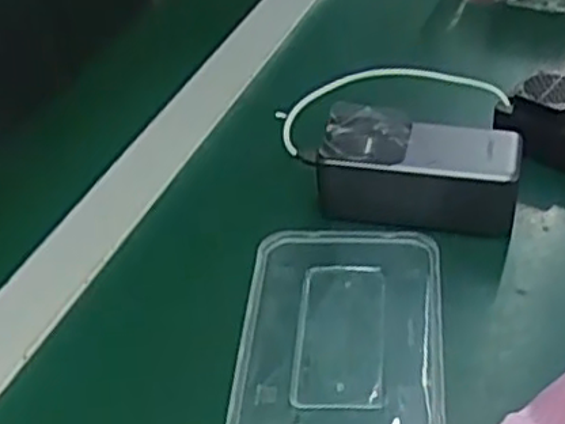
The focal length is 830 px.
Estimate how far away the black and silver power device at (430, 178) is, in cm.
54.8
